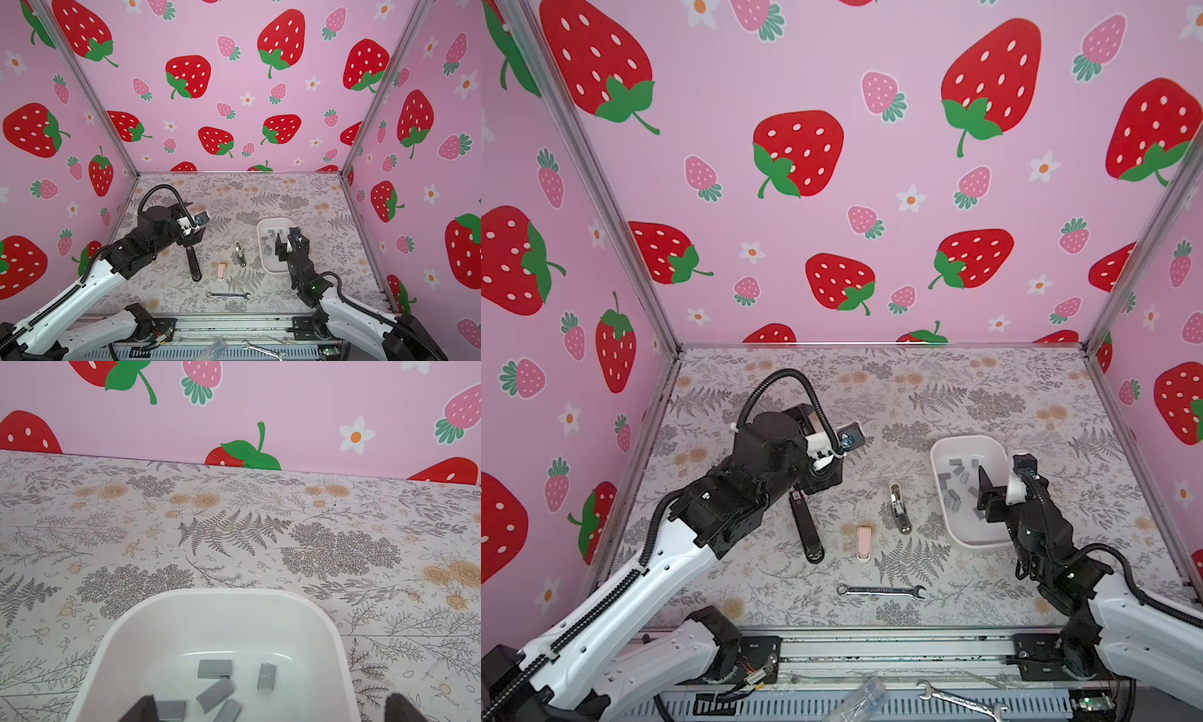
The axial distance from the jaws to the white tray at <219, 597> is thirteen centimetres.
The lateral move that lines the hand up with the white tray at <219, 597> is four centimetres to the left.
